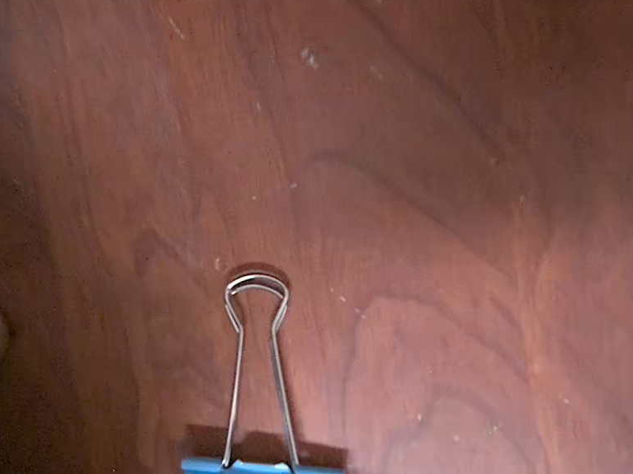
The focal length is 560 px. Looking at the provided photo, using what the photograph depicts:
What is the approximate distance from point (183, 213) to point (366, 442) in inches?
3.34

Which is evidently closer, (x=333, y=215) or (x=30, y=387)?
(x=333, y=215)

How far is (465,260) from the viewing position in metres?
0.155

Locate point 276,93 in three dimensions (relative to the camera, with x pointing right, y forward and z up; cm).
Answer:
(-1.3, 16.3, 3.7)

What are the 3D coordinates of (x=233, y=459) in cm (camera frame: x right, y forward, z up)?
(-2.7, 17.2, -6.7)

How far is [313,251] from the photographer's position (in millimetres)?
163

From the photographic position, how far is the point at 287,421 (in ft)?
0.544

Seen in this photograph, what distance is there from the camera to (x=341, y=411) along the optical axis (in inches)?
6.46

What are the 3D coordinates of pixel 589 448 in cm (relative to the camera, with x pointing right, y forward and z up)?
(6.8, 15.1, -5.1)

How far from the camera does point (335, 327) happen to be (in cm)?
16.3

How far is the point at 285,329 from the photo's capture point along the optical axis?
0.166 meters

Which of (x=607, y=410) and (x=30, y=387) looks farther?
(x=30, y=387)

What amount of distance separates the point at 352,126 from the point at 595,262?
0.223ft

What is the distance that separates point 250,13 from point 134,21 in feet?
0.125

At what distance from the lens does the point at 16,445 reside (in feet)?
0.626

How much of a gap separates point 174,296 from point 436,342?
0.262 feet

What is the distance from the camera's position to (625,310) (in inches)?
5.84

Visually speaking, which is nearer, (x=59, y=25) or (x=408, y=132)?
(x=408, y=132)

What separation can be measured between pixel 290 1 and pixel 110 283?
9.8 centimetres

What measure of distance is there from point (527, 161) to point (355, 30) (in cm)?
5.4

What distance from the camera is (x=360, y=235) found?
160 millimetres
